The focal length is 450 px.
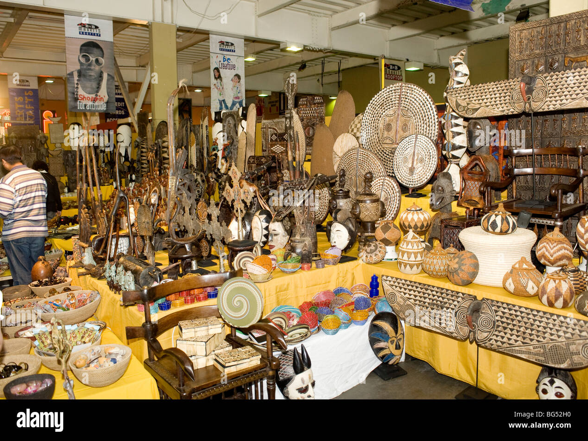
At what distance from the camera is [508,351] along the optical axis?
2.74m

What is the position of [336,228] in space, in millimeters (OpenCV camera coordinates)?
(358, 67, 3842)

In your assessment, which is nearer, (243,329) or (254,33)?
(243,329)

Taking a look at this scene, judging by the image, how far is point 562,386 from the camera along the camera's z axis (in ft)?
8.58

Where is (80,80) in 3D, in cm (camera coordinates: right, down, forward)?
(-275, -181, 581)

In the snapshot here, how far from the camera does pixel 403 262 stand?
10.7ft

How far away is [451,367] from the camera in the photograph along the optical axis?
3417 millimetres

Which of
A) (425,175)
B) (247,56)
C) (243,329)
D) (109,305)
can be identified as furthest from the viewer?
(247,56)

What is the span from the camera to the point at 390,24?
9.30m

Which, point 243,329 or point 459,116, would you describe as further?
point 459,116

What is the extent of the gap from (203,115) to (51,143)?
435 cm

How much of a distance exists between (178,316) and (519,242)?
6.95 feet

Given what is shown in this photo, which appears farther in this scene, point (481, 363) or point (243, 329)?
point (481, 363)

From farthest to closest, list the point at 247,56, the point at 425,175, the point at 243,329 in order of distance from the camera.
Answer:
1. the point at 247,56
2. the point at 425,175
3. the point at 243,329

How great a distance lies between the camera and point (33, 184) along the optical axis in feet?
13.8

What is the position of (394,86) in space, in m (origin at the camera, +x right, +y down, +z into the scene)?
(0.94, -1.26, 4.22)

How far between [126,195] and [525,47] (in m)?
3.32

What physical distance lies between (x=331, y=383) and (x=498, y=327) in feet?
3.84

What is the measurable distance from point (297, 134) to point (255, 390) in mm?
2479

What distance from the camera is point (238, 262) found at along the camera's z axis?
129 inches

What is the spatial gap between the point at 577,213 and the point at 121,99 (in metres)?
9.66

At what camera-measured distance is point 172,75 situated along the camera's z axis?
6530 millimetres

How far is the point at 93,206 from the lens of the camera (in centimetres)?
460
